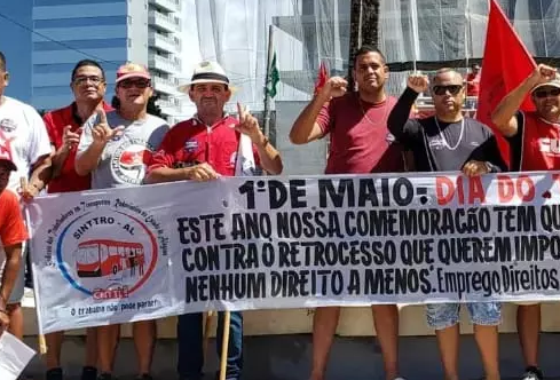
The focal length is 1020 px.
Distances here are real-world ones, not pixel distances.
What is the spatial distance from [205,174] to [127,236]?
0.65 m

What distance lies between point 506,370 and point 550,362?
0.31 meters

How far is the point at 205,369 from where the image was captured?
7.17m

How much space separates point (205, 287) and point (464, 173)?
1781mm

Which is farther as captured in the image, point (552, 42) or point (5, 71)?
point (552, 42)

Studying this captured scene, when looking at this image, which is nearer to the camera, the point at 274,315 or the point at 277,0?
the point at 274,315

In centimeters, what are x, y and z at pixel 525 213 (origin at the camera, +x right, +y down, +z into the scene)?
(156, 16, 642)

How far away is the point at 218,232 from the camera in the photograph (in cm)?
664

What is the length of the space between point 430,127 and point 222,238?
150 cm

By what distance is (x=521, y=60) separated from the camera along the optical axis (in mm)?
6172

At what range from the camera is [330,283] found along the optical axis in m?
6.54

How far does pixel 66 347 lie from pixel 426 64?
1826 centimetres

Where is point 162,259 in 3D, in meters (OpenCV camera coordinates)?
(-0.73, 0.43, 6.67)

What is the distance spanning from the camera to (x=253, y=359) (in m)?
7.24

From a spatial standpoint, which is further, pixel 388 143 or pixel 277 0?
pixel 277 0

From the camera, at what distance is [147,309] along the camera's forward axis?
21.7 feet

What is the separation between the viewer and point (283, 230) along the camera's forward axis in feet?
21.6

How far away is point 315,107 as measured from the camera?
20.8ft

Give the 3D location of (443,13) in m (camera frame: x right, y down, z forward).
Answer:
(4.15, -4.51, 25.57)

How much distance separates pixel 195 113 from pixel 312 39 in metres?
19.8

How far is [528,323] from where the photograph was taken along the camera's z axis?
646 centimetres
